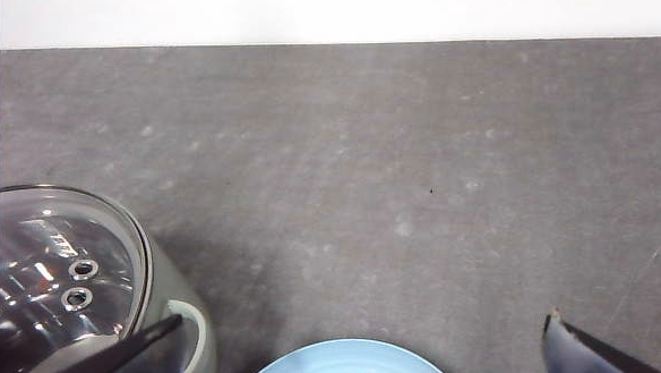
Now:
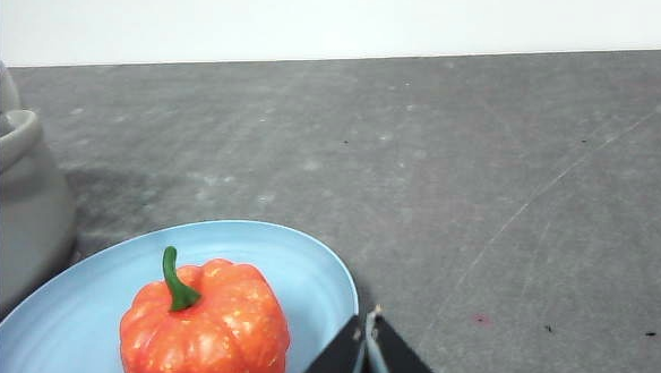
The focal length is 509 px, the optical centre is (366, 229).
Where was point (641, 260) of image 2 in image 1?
out of view
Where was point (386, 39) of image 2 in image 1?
[452, 20]
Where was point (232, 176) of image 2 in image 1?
[330, 243]
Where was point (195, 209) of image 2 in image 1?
[306, 291]
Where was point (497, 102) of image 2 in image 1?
[581, 128]
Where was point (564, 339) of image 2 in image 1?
out of view
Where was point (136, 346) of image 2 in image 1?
out of view
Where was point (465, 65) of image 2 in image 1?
[540, 57]
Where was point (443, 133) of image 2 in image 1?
[529, 179]
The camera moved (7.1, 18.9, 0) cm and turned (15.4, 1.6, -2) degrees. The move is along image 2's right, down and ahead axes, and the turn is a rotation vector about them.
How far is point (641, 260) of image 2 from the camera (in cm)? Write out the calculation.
Same point in image 1: out of view, so can't triangulate
Depth ≈ 32.4 cm
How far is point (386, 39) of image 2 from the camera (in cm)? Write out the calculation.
Same point in image 1: (452, 20)
Lens distortion: small
Corrected for the turn = (452, 20) rotated by (-15.4, -1.6, 2) degrees = (437, 170)
Shift in y = 170 - 39 = 131 px
Pixels from centre = 170 - 229 = -59 px
Depth = (focal length * move down - pixels from centre * move ahead) / shift = (509 * 18.9 - (-59) * 0) / 131 = (9620.1 - 0) / 131 = 9620.1 / 131 = 73.4 cm
